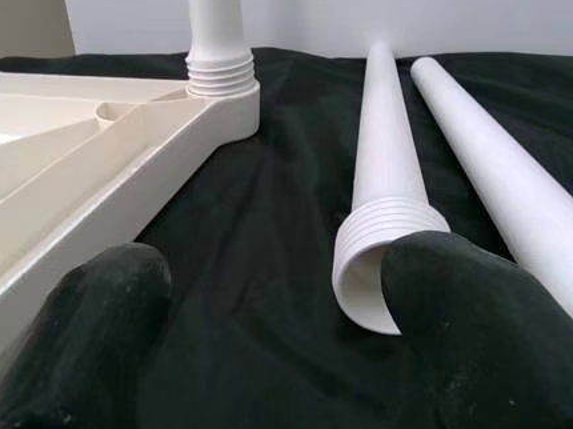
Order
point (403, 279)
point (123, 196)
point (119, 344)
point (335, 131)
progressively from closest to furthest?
point (119, 344) → point (403, 279) → point (123, 196) → point (335, 131)

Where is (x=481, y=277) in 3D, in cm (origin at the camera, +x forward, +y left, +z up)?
(7.7, -2.7, -0.9)

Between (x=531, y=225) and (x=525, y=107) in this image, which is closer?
(x=531, y=225)

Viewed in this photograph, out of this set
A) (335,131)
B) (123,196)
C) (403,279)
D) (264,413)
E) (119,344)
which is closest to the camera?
(119,344)

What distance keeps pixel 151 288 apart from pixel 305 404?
0.100 meters

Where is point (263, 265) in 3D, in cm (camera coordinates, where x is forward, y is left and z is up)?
(22.7, 1.0, -2.1)

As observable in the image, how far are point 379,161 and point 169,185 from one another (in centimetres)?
11.0

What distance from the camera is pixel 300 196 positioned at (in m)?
0.279

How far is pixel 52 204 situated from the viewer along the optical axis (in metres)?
0.247

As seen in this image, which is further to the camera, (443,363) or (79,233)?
(79,233)

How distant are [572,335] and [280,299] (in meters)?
0.147

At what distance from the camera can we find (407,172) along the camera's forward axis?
22.5 cm

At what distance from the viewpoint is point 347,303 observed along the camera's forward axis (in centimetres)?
18.5

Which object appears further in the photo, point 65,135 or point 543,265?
point 65,135

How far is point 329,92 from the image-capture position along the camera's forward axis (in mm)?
418

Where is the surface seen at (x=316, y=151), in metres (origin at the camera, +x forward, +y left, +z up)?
(0.326, -0.017, 0.038)

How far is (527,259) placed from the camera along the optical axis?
0.618ft

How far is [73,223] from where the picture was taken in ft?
0.735

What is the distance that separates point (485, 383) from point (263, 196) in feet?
0.713

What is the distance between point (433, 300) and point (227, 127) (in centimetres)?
27.8

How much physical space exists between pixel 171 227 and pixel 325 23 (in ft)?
0.997

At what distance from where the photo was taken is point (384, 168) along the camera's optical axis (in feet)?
0.750

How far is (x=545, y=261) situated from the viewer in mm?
180
